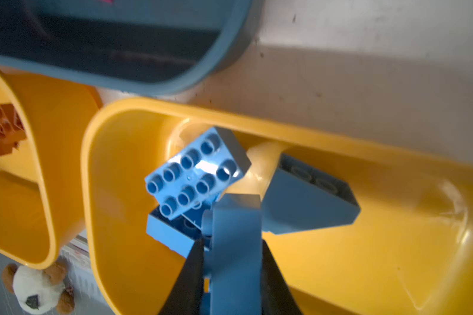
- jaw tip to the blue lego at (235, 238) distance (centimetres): 2.3
